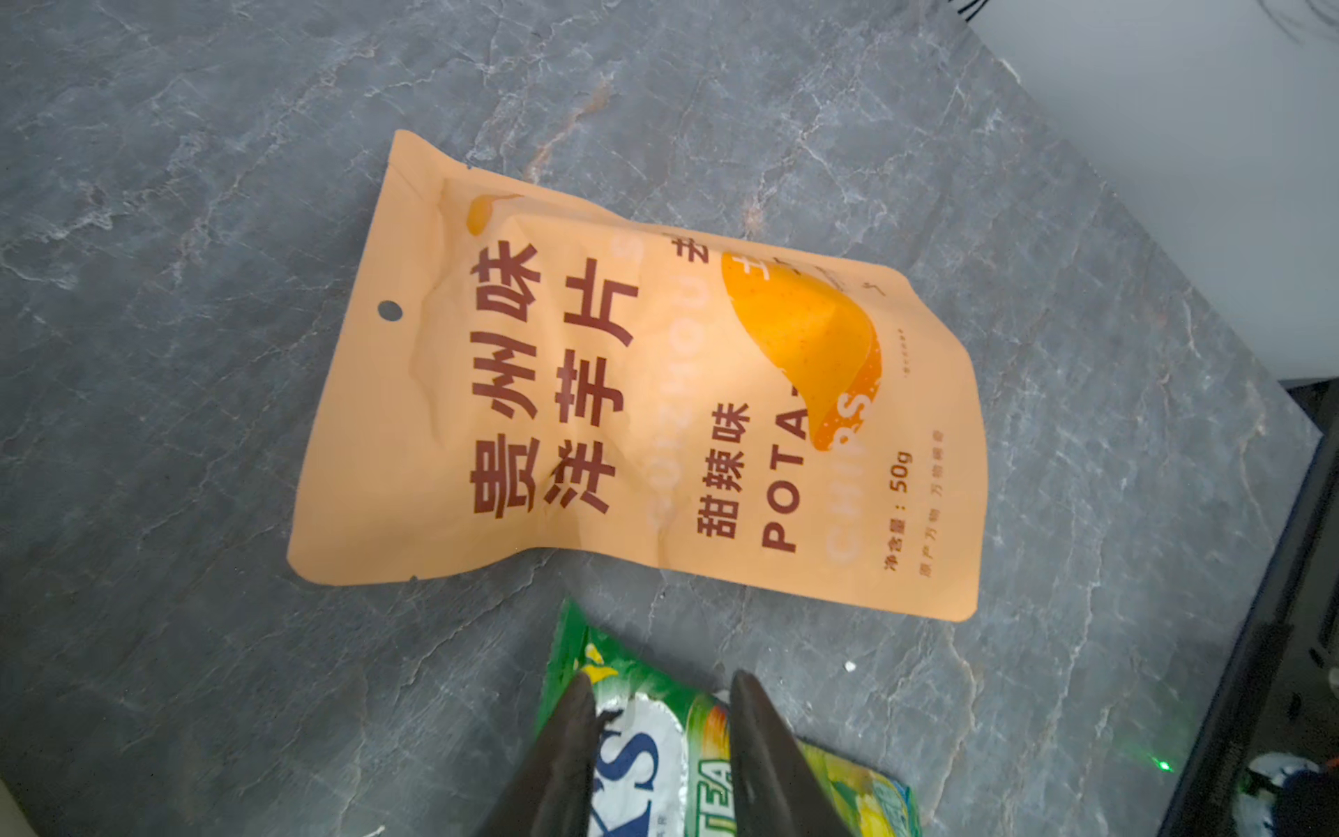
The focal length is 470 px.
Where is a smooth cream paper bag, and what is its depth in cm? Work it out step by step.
Position in the image: (662, 396)
Edge pixels: (336, 350), (982, 532)
Size in the image = √((982 - 336)² + (532 - 350)²) = 671 px
Physical size ≈ 23.8 cm
Depth = focal length × physical size / size in the image = 470 × 23.8 / 671 = 16.7 cm
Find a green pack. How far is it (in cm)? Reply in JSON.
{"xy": [662, 762], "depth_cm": 14.4}
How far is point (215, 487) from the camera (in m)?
0.166
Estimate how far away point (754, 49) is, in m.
0.279
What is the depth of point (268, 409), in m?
0.175
